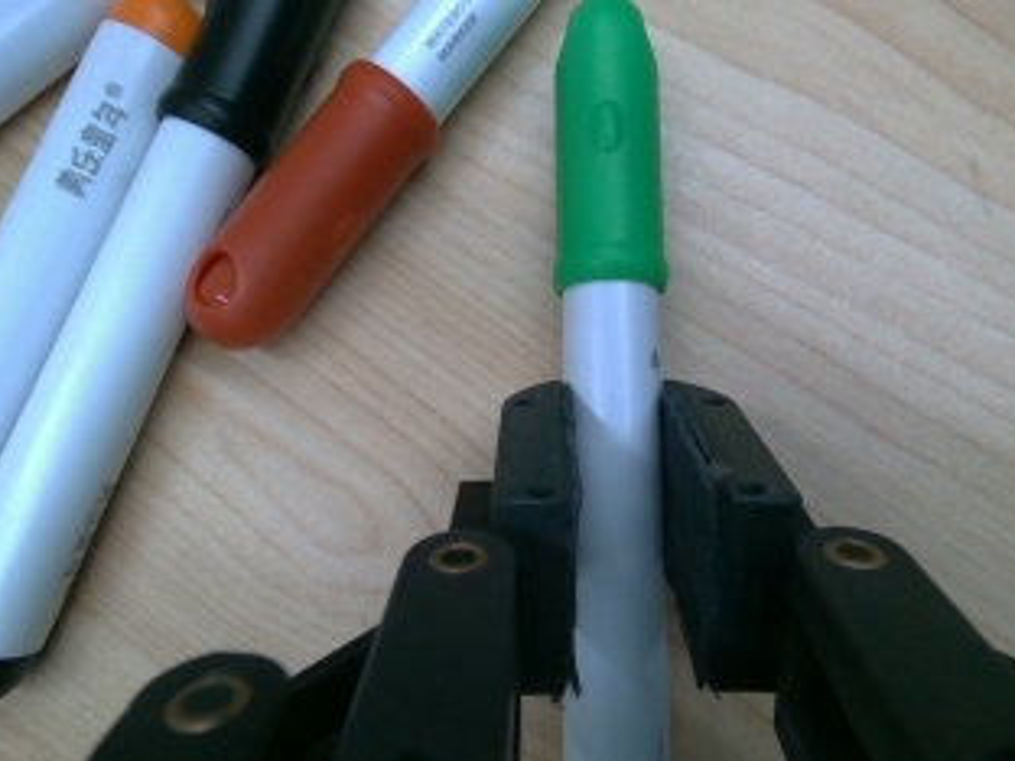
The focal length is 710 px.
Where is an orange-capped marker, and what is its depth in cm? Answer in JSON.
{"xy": [304, 196], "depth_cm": 10.2}
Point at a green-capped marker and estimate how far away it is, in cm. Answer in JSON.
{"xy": [613, 307], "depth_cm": 8.6}
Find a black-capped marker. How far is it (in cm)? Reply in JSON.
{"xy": [108, 375], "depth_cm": 10.1}
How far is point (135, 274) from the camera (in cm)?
10.2
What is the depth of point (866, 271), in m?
0.116
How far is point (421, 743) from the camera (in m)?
0.048
